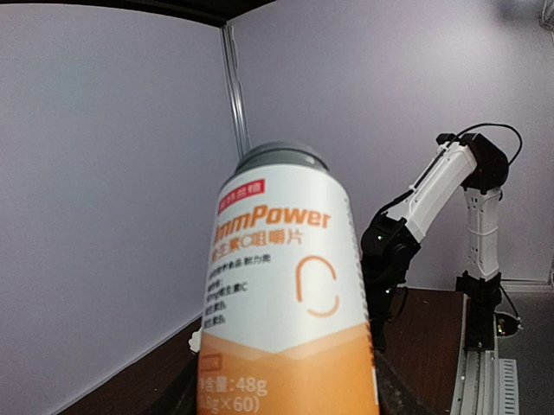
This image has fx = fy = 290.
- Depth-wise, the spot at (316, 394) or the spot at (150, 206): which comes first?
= spot at (316, 394)
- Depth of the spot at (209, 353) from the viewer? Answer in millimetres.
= 67
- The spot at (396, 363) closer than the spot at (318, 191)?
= no
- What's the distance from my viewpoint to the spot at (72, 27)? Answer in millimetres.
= 483
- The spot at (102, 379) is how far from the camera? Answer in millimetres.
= 554
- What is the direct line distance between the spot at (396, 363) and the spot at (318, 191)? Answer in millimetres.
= 579
